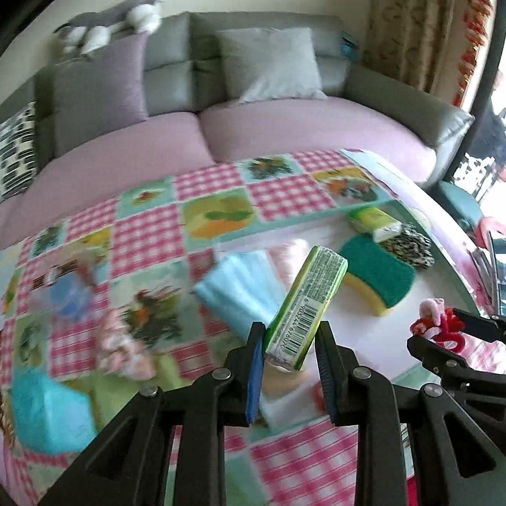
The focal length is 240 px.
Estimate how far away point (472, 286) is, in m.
0.303
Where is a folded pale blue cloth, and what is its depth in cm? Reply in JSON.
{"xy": [242, 288], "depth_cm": 20.1}
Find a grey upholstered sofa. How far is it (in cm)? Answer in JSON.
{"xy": [206, 79], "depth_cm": 70.3}
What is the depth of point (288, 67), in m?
0.674
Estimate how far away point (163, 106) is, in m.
0.690
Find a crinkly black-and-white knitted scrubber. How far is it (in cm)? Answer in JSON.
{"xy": [410, 243], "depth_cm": 29.4}
